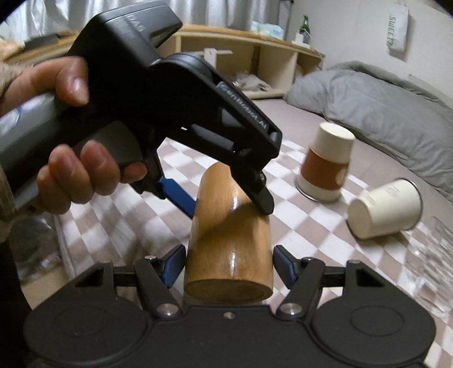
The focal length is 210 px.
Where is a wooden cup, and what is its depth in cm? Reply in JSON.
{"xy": [228, 263], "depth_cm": 11.0}
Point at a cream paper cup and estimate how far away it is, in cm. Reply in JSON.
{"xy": [392, 209], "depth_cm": 21.5}
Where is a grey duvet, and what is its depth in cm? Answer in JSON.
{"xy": [387, 111], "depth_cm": 67.2}
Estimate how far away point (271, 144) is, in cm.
10.8
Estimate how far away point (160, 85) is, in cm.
9.2
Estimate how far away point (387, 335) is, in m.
0.035
